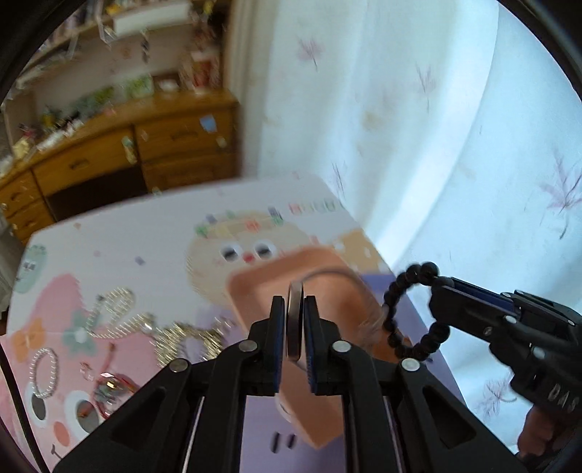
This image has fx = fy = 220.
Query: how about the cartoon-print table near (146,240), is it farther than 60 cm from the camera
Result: No
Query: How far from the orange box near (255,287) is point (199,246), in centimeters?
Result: Close to 10.3 cm.
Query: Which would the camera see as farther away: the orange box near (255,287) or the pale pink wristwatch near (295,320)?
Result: That would be the orange box.
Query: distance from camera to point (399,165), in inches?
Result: Roughly 10.4 in from the viewpoint.
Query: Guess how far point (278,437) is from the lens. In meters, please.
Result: Roughly 0.151 m from the viewpoint.
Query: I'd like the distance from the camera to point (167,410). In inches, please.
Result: It's roughly 1.7 in from the lens.
